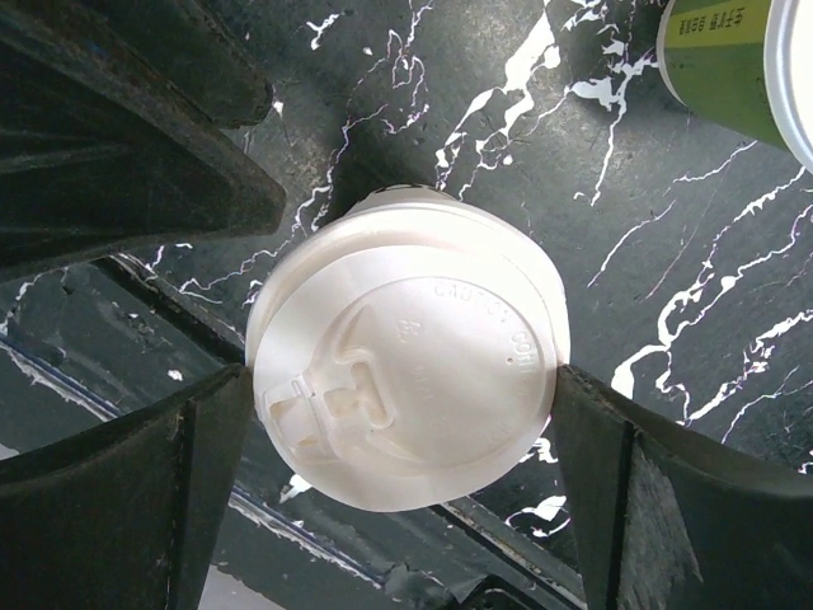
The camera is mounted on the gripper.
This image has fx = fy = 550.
Query: To grasp the white lid seen at (408, 342), what opening width is needed?
Result: Approximately 3.3 inches
Query: From this vantage point, how far off is the white lid seen at (408, 342)?
Result: Approximately 5.3 inches
